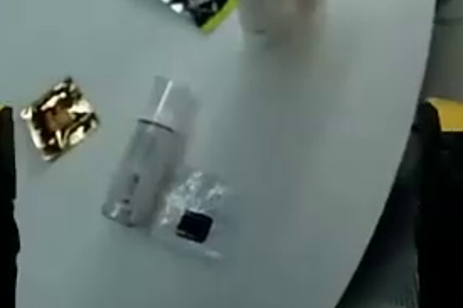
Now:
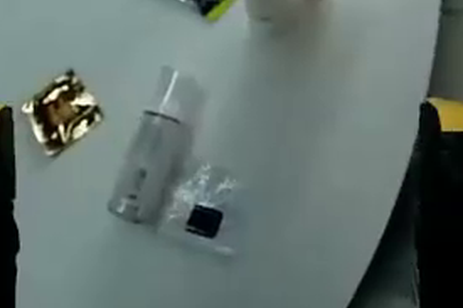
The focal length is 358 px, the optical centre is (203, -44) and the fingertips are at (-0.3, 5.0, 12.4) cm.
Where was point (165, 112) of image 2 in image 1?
[159, 120]
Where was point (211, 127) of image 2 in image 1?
[204, 136]
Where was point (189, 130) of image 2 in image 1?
[182, 138]
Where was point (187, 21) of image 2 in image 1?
[183, 32]
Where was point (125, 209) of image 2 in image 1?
[118, 213]
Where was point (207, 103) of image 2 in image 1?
[201, 112]
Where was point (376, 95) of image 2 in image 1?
[367, 106]
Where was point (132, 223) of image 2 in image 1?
[125, 226]
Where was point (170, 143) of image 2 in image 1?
[164, 151]
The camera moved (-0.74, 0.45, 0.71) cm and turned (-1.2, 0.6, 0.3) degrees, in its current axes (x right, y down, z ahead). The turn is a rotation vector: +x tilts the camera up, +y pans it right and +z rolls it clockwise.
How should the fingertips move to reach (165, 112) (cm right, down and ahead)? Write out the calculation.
Same point in image 1: (159, 120)
Lens distortion: too large to triangulate
Depth by eye ≈ 23.9 cm
Right of the camera ≈ -2.8 cm
Down from the camera ≈ 11.2 cm
Offset = (right, down, depth) - fingertips = (-2.8, 11.2, 23.9) - (-0.3, 5.0, 12.4) = (-2.5, 6.2, 11.5) cm
Between the fingers? no
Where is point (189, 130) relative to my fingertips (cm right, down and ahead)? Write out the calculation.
Same point in image 1: (182, 138)
Lens distortion: significant, but it mostly cancels in the depth
With the camera's turn undone = (182, 138) rotated by (1.2, -0.6, -0.3) degrees = (179, 129)
Disparity in x = 179 - 189 = -10 px
Pixels from centre = 179 - 203 = -24 px
Depth = (focal length · move right - pixels from centre · move ahead) / disparity = (358 · (-0.74) - (-24) · 0.71) / (-10) = (-264.92 - (-17.04)) / (-10) = -247.88 / (-10) = 24.8 cm
Right of the camera ≈ -1.1 cm
Down from the camera ≈ 13.2 cm
Offset = (right, down, depth) - fingertips = (-1.1, 13.2, 24.8) - (-0.3, 5.0, 12.4) = (-0.8, 8.2, 12.4) cm
Between the fingers? no
